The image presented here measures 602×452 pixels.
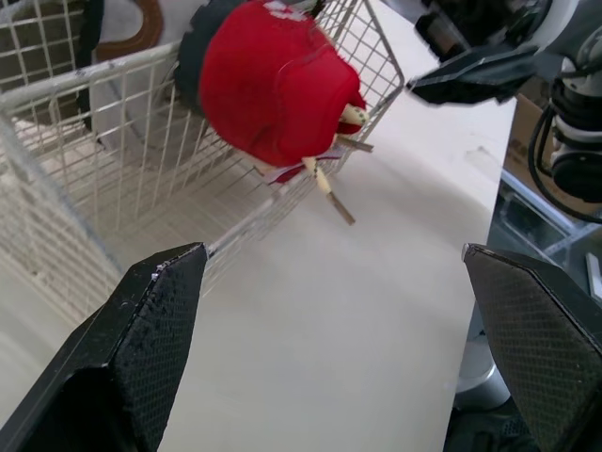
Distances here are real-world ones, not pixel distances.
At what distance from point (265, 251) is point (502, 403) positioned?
0.32 meters

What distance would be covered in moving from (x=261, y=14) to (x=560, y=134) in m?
0.31

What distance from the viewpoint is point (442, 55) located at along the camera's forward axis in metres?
0.21

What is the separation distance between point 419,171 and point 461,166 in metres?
0.08

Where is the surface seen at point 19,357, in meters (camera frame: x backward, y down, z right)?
(-0.185, 0.067, -0.144)

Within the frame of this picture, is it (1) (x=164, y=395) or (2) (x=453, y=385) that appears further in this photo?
(2) (x=453, y=385)

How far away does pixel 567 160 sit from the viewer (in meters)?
0.34

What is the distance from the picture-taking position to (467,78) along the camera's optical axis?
0.15 meters

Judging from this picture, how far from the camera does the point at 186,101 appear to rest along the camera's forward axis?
171 millimetres

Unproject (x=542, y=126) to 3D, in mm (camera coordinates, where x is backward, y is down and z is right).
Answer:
(-339, -91, 220)

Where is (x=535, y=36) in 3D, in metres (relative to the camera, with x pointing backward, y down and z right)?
(-0.195, -0.100, 0.123)

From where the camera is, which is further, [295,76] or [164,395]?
[295,76]

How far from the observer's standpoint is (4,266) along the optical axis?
206mm

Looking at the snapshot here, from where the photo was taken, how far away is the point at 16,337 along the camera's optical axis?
19.0cm

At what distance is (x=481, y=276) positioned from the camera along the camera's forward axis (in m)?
0.09

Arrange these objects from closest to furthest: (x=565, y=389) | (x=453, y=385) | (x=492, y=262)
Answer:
1. (x=565, y=389)
2. (x=492, y=262)
3. (x=453, y=385)

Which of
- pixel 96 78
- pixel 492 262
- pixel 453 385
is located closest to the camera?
pixel 492 262

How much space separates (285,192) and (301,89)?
0.208ft

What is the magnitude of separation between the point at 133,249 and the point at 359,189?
8.26 inches

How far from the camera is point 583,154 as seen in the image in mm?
326

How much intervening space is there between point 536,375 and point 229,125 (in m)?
0.14

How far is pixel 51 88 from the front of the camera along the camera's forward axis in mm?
104
